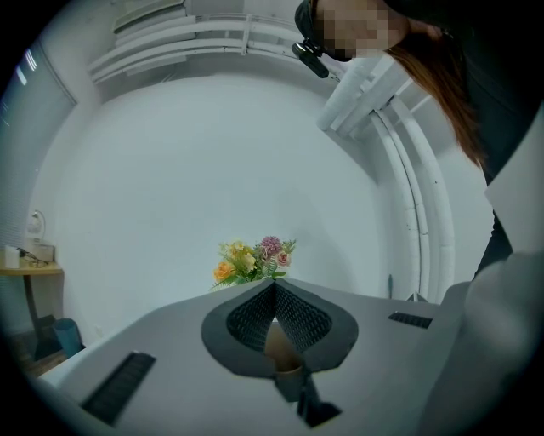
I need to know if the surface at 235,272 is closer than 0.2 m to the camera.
No.
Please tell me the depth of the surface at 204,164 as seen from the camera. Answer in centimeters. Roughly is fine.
It's about 62 cm away.
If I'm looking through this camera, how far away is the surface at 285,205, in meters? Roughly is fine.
That's 0.66 m.
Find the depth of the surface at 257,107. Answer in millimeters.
That's 797 mm.
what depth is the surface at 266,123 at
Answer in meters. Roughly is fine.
That's 0.77 m.
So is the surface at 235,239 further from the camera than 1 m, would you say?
No.
